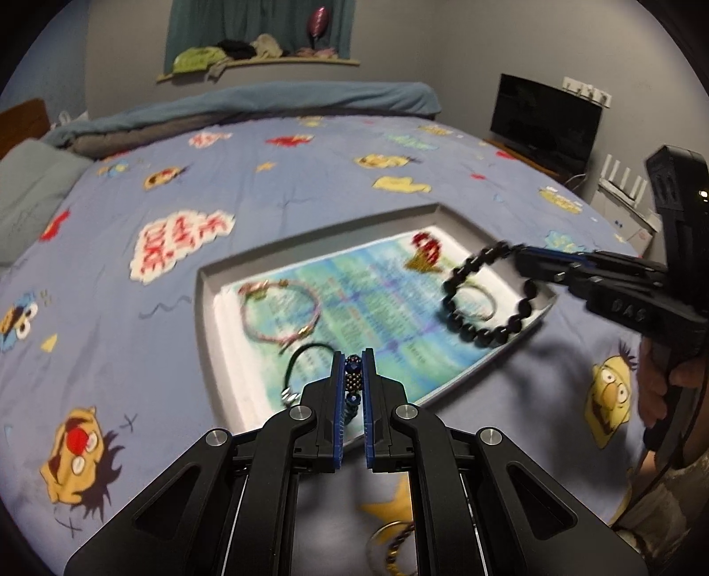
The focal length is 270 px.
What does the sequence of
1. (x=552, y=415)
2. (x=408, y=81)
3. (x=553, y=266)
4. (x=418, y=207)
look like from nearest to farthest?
(x=553, y=266) < (x=552, y=415) < (x=418, y=207) < (x=408, y=81)

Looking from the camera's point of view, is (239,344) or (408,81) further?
(408,81)

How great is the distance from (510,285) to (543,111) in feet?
5.057

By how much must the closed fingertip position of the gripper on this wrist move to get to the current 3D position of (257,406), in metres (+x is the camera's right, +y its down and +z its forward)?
(-0.067, 0.044, 0.039)

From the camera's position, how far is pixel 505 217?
0.397 metres

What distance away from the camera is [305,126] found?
2.551ft

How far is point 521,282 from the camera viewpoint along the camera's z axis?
0.253 metres

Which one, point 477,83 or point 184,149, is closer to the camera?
point 184,149

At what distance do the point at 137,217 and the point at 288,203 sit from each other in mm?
268

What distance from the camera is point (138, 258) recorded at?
264 mm

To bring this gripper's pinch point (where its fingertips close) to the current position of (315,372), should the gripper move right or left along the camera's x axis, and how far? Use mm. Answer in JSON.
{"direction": "left", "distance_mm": 28}

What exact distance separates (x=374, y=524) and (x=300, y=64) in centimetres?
245.3

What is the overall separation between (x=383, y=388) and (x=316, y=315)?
14.8cm

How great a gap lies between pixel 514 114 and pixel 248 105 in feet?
4.871

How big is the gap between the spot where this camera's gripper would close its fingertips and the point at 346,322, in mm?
99

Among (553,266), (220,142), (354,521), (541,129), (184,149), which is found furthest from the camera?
(541,129)

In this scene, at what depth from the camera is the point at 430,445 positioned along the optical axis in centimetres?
6.1

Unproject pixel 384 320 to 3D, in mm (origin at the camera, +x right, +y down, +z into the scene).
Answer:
(26, 23, 233)

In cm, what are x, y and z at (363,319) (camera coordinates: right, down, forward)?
(0.8, 2.3, 23.3)

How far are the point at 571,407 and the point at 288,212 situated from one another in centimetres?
39.8

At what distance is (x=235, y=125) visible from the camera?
0.804m

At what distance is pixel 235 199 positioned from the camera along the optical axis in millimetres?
382

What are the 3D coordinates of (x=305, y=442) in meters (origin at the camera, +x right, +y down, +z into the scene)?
(-0.014, 0.042, 0.068)

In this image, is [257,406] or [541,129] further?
[541,129]

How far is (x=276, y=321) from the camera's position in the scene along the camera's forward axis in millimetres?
226

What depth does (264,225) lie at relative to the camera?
0.331 m

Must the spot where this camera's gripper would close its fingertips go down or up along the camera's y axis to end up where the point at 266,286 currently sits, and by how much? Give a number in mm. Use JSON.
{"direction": "up", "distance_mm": 41}
